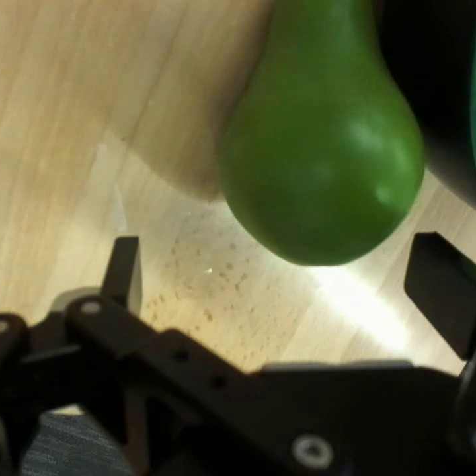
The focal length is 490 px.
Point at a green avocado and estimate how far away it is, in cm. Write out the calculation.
Position in the image: (324, 164)
Edges: (225, 132), (420, 132)
Apparent span = 420 - 225 = 195 px
True span ≈ 6.1 cm
Distance from the camera = focal length * true span / apparent span = 490 * 6.1 / 195 = 15.3 cm
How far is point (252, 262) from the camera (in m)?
0.211
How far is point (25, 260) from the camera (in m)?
0.174
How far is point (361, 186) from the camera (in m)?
0.143
